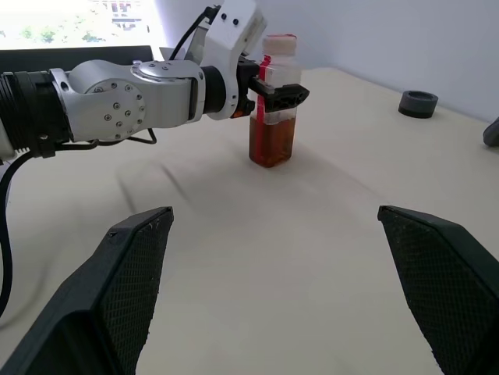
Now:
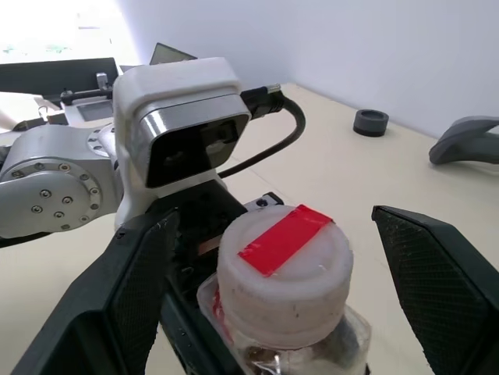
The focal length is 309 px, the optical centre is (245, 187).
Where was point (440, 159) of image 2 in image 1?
[494, 141]
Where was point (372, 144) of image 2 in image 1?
[417, 125]
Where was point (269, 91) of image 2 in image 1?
moved
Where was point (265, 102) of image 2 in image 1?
moved
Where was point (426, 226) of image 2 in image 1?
on the gripper
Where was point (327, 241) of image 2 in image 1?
moved
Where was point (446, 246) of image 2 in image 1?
on the gripper
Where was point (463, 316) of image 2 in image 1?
on the gripper
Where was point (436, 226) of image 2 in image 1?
on the gripper
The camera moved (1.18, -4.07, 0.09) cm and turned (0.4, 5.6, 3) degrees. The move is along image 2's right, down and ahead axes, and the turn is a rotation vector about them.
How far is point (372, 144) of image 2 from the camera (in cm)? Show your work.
In image 1: (417, 125)
Lens distortion: small
With the camera's turn undone = (417, 125) rotated by (-0.4, -5.6, -3) degrees = (376, 122)
Disparity in y = 122 − 144 = -22 px
Pixels from centre = 122 − 187 = -65 px
Depth = (focal length × move down − pixels from centre × move ahead) / disparity = (309 × (-4.07) − (-65) × 0.09) / (-22) = (-1257.63 − (-5.85)) / (-22) = -1251.78 / (-22) = 56.9 cm
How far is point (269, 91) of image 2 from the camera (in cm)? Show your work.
In image 1: it moved, so can't triangulate
Depth ≈ 14.5 cm
